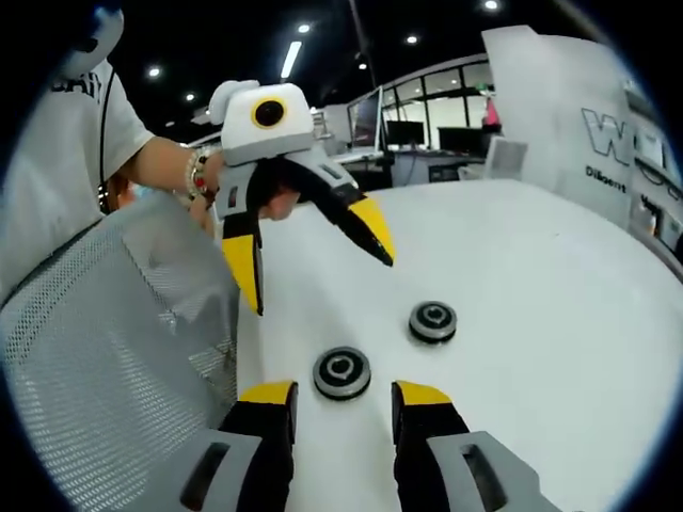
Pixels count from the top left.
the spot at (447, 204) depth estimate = 499 mm
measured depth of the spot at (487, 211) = 437 mm
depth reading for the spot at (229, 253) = 129 mm
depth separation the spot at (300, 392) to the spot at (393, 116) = 3564 mm
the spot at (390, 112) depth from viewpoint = 3726 mm
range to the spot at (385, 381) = 155 mm
